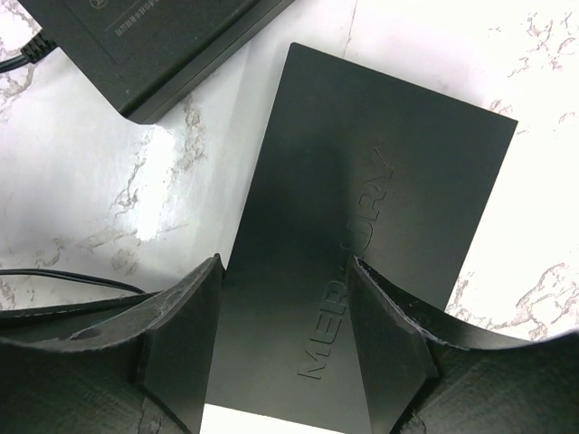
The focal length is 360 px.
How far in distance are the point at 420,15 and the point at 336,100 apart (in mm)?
64

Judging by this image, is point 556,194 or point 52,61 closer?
point 52,61

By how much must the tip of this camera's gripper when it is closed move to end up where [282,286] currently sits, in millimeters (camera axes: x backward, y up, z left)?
(-2, -8, 0)

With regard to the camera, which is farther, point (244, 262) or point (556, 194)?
point (556, 194)

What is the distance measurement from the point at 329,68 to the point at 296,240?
0.227ft

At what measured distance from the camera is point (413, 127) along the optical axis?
0.467 feet

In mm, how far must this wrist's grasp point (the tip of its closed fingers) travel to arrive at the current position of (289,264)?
3

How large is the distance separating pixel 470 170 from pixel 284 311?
0.325 feet

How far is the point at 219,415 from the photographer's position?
0.619 ft

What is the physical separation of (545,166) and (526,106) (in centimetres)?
3.2

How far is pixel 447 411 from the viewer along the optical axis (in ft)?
0.202

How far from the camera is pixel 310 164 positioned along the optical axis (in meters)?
0.142

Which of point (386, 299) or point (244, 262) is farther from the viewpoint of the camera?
point (244, 262)

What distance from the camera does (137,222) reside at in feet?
0.547

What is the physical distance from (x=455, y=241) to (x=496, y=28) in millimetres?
101

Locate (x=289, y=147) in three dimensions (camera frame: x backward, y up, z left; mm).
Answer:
(-140, 28, -1)

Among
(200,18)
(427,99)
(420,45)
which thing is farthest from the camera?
(420,45)

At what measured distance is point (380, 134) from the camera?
142 mm

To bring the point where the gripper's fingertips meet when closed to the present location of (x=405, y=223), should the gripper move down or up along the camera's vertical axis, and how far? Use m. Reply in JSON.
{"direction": "up", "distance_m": 0.018}

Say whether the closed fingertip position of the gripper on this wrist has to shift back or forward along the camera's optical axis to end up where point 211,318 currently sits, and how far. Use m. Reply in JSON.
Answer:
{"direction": "back", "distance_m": 0.021}

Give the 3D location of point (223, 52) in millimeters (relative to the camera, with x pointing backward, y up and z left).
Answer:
(-140, 65, 26)

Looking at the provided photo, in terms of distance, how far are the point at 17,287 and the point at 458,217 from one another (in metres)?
0.207

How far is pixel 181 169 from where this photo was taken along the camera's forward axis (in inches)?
6.45

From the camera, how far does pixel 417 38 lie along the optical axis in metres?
0.160

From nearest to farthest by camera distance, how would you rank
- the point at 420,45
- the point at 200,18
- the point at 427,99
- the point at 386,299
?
the point at 386,299
the point at 200,18
the point at 427,99
the point at 420,45

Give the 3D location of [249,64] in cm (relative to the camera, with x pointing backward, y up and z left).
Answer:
(-15.7, 6.8, 1.7)

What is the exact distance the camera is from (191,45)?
12.1cm
